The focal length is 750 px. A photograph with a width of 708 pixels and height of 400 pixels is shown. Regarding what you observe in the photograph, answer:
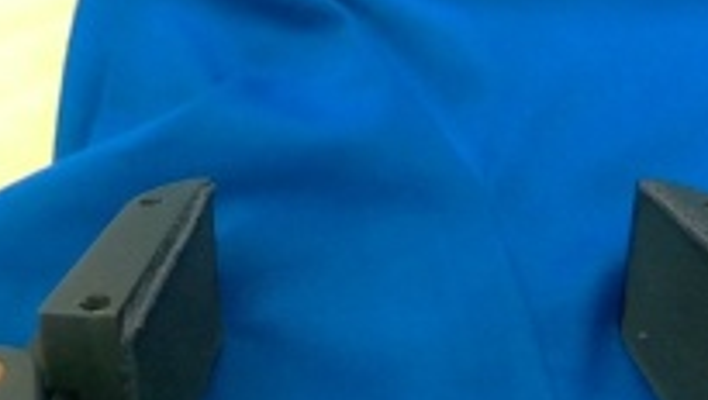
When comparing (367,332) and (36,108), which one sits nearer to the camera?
(367,332)

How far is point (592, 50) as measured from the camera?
12.6 cm

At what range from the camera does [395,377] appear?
95 mm

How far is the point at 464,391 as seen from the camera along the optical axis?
9.4 centimetres

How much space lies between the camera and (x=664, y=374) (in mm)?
89

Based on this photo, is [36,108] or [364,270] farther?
[36,108]

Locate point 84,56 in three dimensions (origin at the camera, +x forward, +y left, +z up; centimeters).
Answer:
(12.0, 4.3, 2.3)

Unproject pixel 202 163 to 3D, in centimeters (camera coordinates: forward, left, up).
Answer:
(10.8, 2.2, 0.5)

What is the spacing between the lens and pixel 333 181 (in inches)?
4.29

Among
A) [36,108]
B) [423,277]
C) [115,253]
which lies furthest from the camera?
[36,108]

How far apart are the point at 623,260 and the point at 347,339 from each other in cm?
4.0

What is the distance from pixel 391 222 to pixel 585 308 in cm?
2.9

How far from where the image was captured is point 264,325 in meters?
0.099

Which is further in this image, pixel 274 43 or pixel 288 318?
pixel 274 43

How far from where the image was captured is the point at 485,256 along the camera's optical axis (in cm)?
10.2

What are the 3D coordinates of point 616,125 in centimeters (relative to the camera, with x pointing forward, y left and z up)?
(11.7, -4.1, 1.2)

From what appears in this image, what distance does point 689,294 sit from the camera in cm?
8.4

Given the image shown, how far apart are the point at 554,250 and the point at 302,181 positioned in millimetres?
37

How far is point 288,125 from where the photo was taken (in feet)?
0.362

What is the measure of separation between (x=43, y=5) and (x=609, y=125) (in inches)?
4.03

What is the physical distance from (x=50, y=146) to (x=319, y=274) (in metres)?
0.044

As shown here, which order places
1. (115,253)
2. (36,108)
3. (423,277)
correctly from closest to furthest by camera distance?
(115,253) < (423,277) < (36,108)

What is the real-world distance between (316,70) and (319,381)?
51 millimetres
